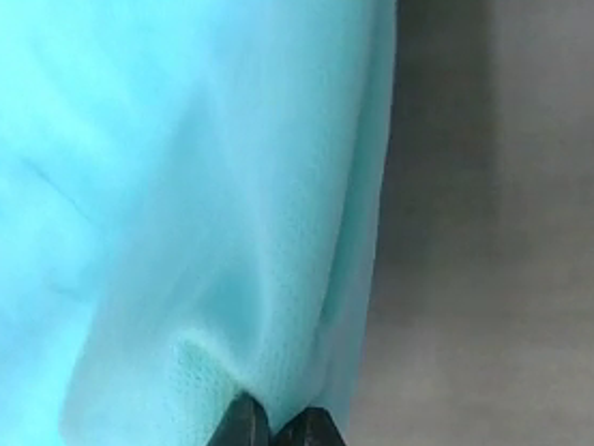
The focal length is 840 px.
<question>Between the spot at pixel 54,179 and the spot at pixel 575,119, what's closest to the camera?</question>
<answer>The spot at pixel 575,119</answer>
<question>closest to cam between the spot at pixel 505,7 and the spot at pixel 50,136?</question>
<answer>The spot at pixel 505,7</answer>
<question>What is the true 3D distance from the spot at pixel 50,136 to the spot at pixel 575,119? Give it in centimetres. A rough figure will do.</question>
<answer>About 15 centimetres</answer>
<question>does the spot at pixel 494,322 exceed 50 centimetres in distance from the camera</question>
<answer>No</answer>
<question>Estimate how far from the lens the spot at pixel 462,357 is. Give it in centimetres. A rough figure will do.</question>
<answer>About 23 centimetres</answer>
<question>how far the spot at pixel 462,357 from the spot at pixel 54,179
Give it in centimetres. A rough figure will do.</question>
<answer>About 13 centimetres</answer>
